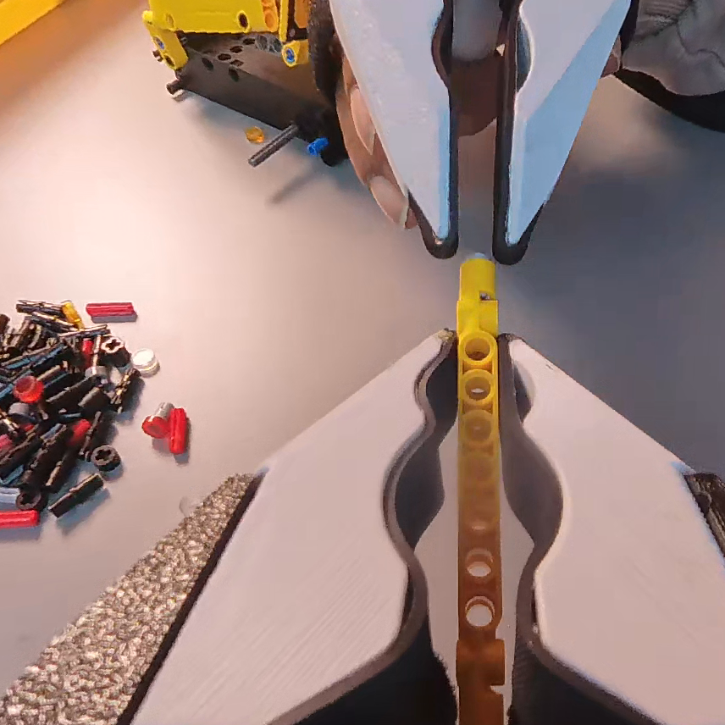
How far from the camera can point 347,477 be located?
0.097 metres

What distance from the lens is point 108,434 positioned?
24.0 cm

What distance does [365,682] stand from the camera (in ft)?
0.219

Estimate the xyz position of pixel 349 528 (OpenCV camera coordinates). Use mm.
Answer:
(-1, 22, 88)

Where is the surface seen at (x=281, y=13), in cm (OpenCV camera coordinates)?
(-2.5, -12.3, 26.4)

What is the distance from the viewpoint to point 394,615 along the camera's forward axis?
7.4cm

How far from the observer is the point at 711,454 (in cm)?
20.4

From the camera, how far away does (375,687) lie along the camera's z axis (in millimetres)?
66

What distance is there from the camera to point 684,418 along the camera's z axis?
0.213 m

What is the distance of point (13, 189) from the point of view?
12.95 inches

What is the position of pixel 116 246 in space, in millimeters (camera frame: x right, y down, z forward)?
(-93, -44, 299)

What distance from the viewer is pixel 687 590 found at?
71mm
